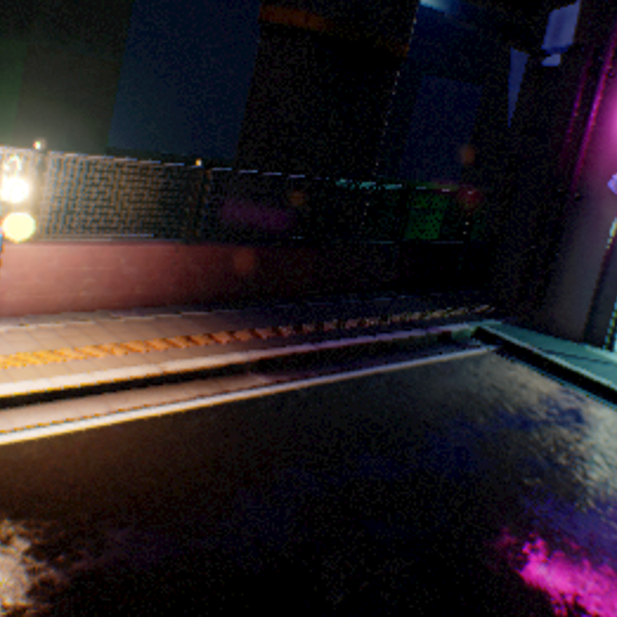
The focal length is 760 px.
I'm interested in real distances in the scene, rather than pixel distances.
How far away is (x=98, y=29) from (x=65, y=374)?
17.3m

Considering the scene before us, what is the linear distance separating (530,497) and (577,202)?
771cm

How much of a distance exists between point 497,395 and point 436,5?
74.4 feet

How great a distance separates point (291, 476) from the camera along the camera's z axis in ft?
27.7

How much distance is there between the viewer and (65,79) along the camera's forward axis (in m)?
23.1

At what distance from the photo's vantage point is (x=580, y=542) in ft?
27.4

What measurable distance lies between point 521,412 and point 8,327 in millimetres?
7277

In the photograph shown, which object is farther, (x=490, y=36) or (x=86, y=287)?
(x=490, y=36)

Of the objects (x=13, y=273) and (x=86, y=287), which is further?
(x=86, y=287)

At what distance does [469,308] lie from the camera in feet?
51.9

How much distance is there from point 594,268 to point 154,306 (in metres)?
8.51

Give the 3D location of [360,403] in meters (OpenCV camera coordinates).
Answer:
(0.76, 1.22, 10.63)

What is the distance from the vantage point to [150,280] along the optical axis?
37.9 ft

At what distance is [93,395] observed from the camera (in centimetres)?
920

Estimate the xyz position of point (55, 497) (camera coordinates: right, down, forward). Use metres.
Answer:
(-2.22, 1.62, 7.30)

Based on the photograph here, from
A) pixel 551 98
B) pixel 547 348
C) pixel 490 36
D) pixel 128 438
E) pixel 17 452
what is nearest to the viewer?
pixel 17 452

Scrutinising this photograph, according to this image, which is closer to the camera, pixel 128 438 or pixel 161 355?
pixel 128 438

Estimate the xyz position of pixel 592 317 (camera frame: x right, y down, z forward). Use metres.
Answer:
(5.78, 0.13, 15.06)

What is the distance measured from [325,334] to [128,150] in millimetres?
15397

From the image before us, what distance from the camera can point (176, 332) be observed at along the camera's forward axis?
1112cm

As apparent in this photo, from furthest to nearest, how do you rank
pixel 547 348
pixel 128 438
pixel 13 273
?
pixel 547 348 → pixel 13 273 → pixel 128 438

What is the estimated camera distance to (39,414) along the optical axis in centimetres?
859

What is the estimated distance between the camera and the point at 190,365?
33.2 ft
